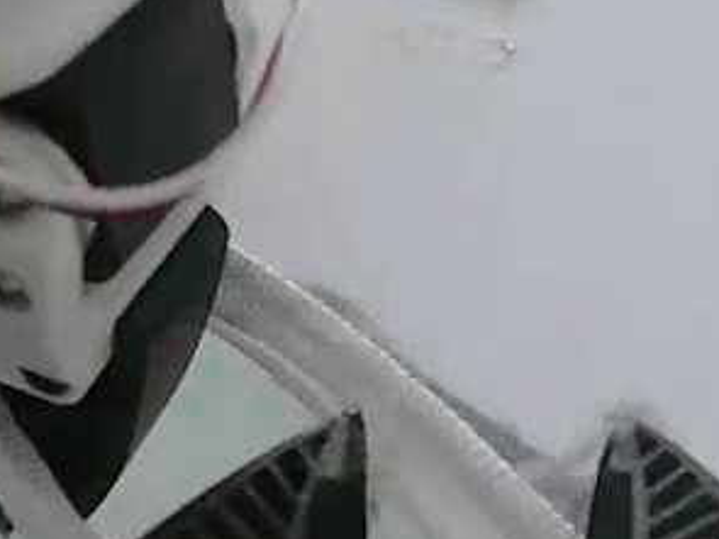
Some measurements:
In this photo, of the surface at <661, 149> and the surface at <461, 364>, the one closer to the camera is the surface at <661, 149>.
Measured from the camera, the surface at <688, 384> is 47 cm away.
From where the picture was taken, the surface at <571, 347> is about 52 cm away.
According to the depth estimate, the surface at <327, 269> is 66 cm from the camera.
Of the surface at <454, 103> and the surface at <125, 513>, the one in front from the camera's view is the surface at <125, 513>.
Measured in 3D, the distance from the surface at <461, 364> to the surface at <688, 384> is 14 cm.
